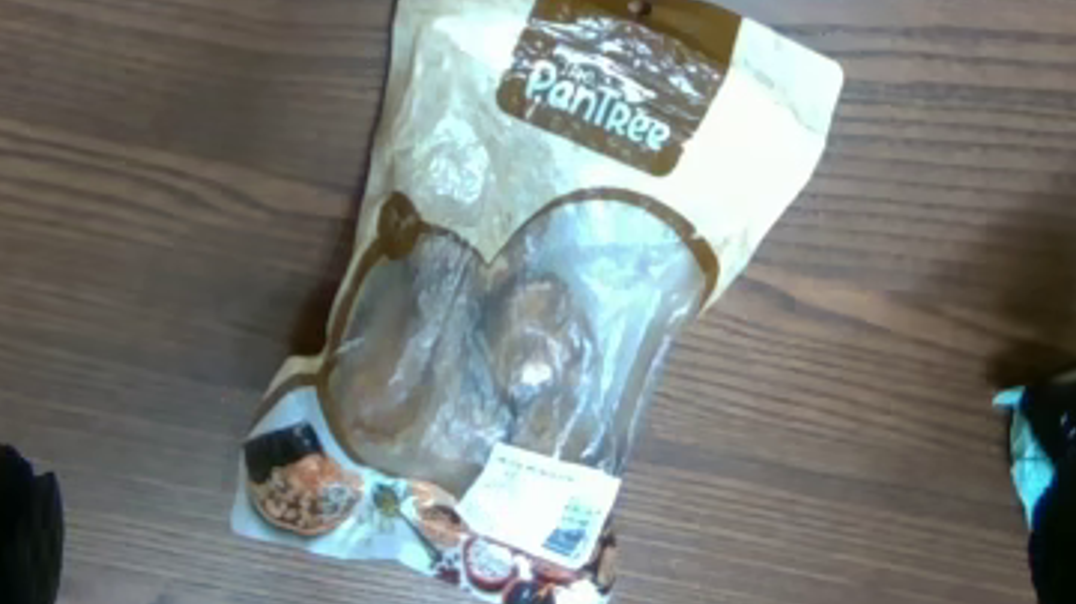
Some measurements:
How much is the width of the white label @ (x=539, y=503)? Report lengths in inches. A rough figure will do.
2 in

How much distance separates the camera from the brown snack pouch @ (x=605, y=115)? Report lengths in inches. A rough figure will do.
13 in

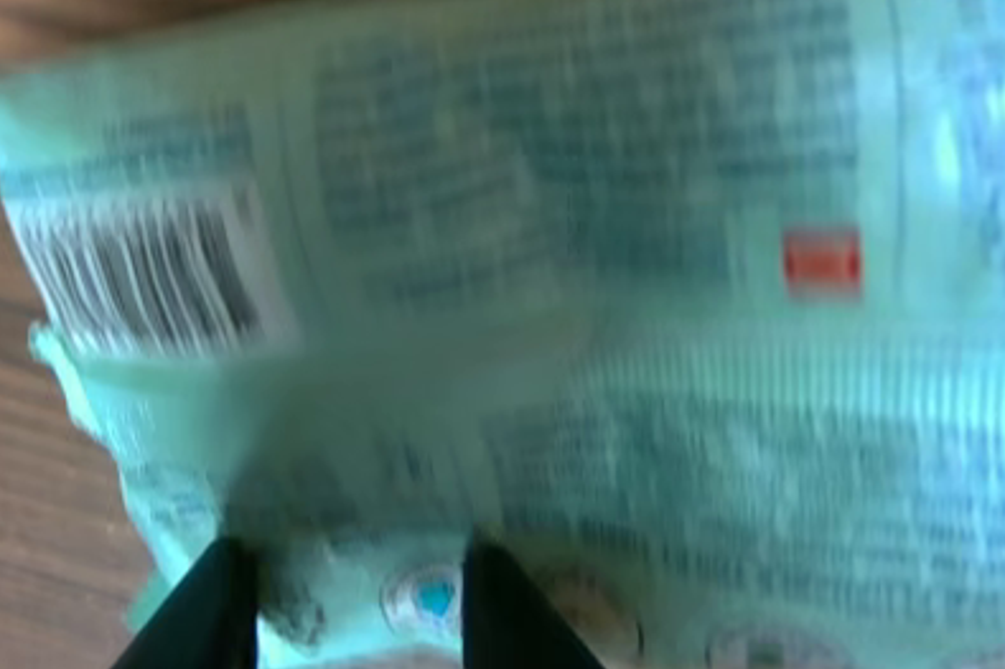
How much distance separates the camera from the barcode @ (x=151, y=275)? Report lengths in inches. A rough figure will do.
3 in

